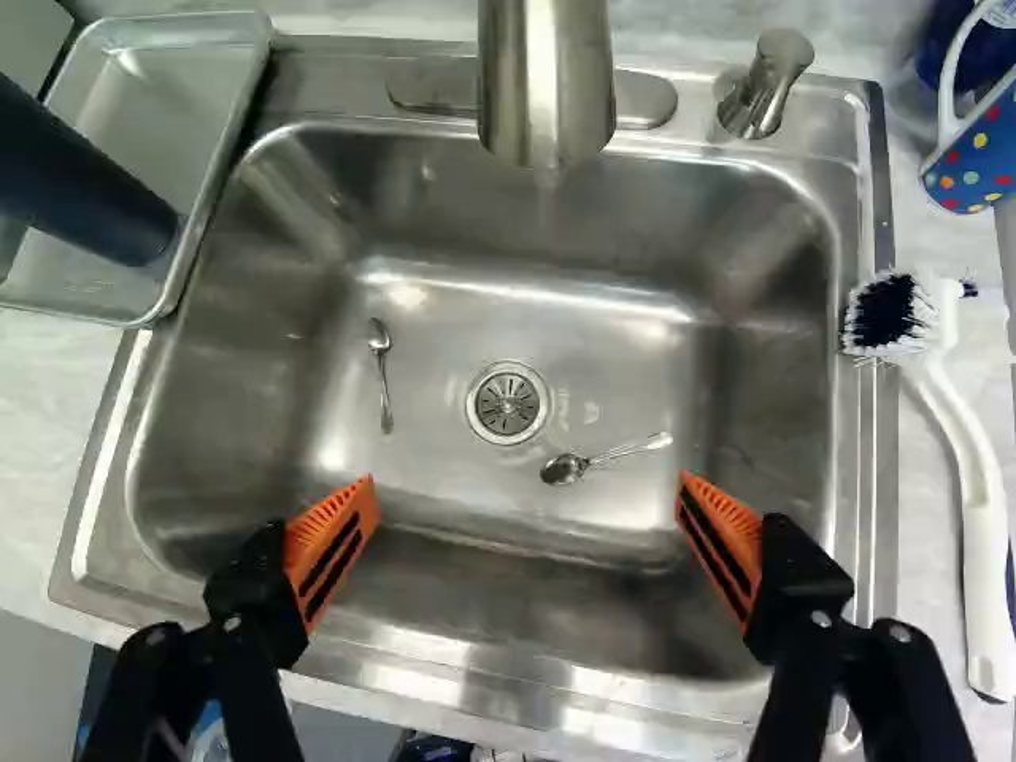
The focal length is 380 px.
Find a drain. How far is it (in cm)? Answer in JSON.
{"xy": [505, 400], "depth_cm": 51.8}
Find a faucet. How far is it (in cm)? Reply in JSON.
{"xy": [750, 111], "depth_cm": 30.8}
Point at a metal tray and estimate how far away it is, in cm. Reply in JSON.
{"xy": [156, 88], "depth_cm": 37.8}
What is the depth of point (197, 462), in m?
0.36
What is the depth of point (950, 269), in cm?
29.2
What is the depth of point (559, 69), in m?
0.12
